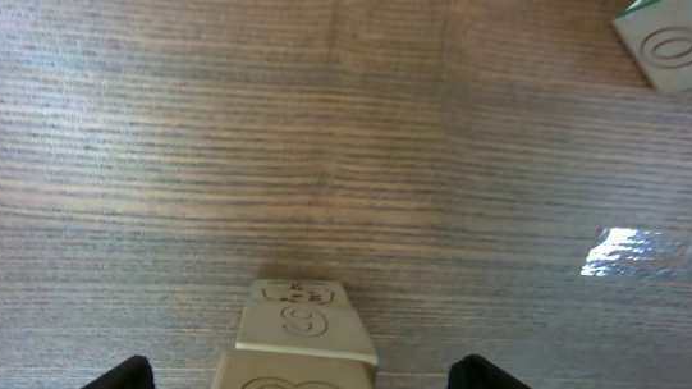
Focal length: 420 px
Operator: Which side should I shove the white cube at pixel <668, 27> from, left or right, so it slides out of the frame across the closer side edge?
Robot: Left
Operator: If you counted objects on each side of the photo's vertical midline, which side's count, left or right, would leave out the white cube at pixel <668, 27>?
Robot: Left
